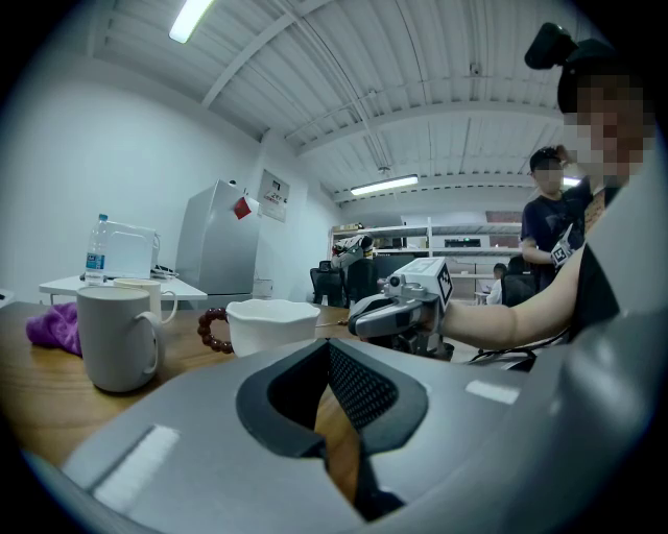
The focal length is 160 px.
Query: whats closer to the camera the surface at (220, 236) or the surface at (241, 263)
Result: The surface at (220, 236)
Query: The surface at (279, 172) is how far from the camera?
Result: About 2.01m
Query: If you measured from the camera, would the surface at (433, 178) or the surface at (200, 166) be closer?
Result: The surface at (200, 166)
Query: How far is the surface at (192, 275) from me, looking through this camera?
Result: About 0.94m
